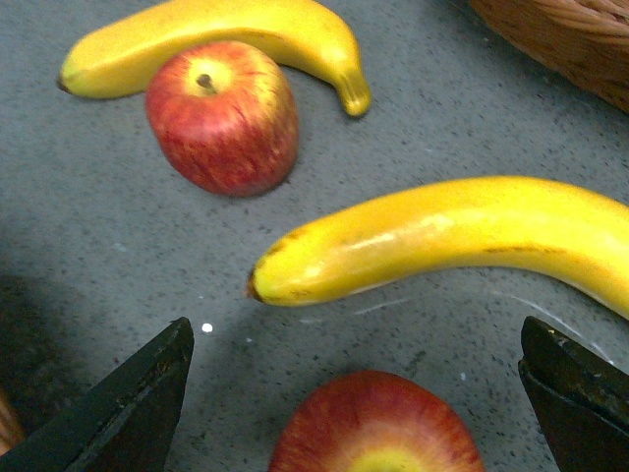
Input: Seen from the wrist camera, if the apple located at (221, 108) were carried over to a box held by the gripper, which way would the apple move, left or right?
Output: right
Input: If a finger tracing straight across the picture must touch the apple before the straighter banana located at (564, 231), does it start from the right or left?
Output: left
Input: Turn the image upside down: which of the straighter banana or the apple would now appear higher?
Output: the straighter banana
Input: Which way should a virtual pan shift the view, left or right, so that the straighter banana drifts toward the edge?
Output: left
